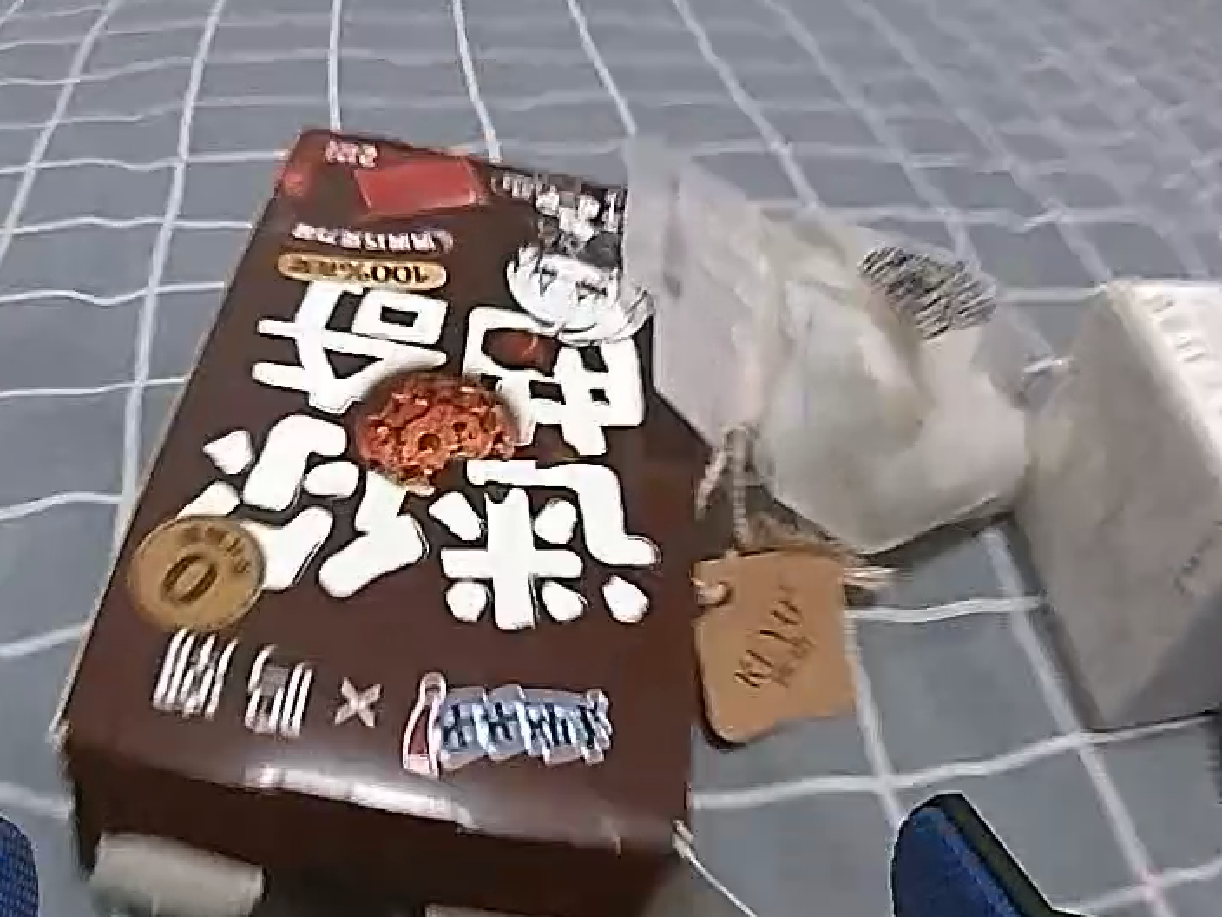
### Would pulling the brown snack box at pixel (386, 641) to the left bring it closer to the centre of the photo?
no

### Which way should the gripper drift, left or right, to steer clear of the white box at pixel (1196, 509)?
left

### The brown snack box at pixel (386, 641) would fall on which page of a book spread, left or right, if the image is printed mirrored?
right

